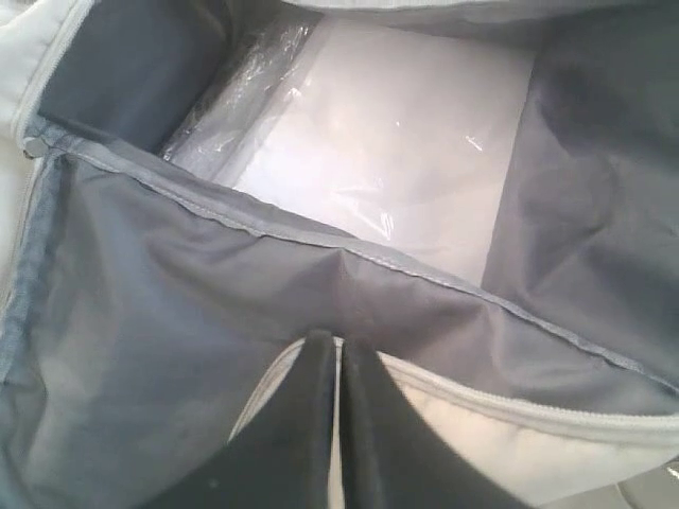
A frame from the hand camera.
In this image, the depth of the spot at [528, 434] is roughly 6.4 inches.
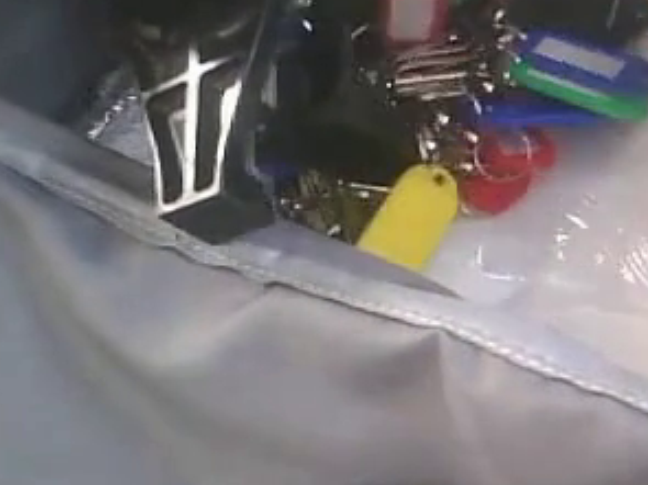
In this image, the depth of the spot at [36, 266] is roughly 11.1 inches.
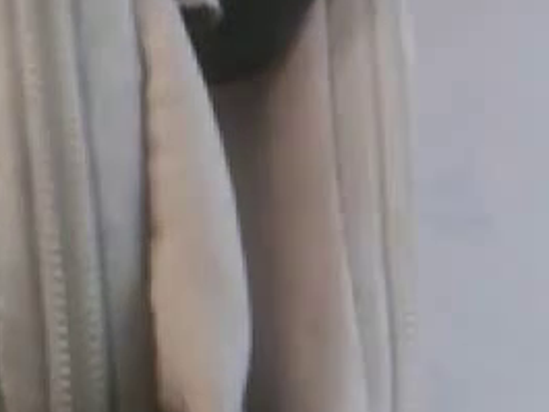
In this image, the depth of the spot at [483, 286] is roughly 12.5 inches.
